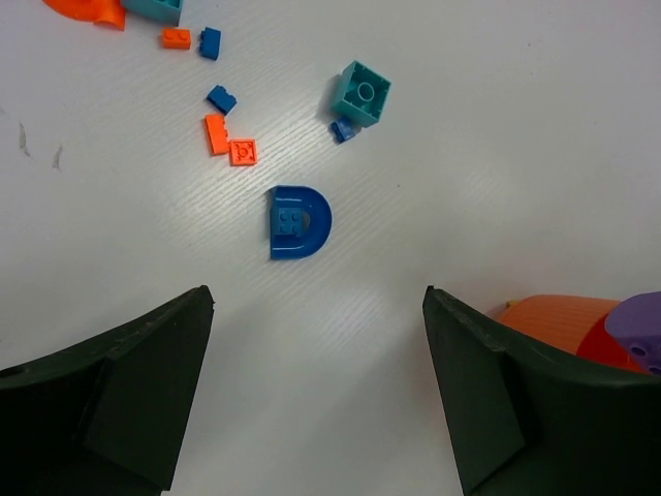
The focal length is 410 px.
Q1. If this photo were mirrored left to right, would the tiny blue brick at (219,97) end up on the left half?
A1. No.

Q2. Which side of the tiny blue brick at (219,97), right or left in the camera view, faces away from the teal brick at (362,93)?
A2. Left.

